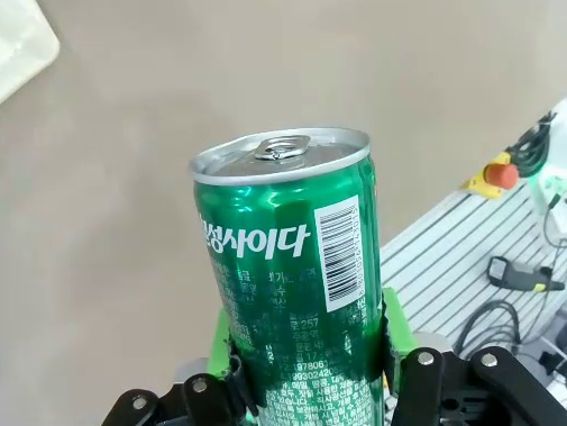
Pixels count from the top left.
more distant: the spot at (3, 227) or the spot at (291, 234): The spot at (3, 227).
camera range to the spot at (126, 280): 35.8 centimeters.
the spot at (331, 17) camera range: 36.5 centimeters.
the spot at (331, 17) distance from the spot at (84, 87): 23.9 centimeters.
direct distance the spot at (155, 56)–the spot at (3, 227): 20.8 centimeters.
